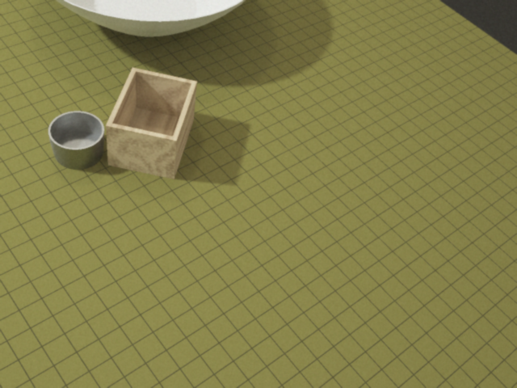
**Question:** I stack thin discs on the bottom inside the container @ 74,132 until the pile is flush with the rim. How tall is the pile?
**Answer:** 0.8 inches

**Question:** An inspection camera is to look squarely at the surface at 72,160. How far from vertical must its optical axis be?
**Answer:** 85 degrees

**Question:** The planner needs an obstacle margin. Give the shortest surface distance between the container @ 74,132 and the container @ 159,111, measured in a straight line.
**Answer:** 0.2 inches

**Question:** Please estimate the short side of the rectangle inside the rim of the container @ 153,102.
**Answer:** 1.8 inches

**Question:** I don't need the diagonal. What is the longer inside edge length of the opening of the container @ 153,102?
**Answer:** 2.5 inches

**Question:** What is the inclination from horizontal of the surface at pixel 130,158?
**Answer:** 90 degrees

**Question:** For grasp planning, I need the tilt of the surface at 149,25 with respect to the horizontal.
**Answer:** 56 degrees

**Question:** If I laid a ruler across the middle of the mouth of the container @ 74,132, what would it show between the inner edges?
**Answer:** 1.5 inches

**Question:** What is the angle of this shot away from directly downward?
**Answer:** 40 degrees

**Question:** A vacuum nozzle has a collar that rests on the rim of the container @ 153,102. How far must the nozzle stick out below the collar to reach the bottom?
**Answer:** 1.6 inches

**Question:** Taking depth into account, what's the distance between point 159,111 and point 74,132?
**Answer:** 2.9 inches

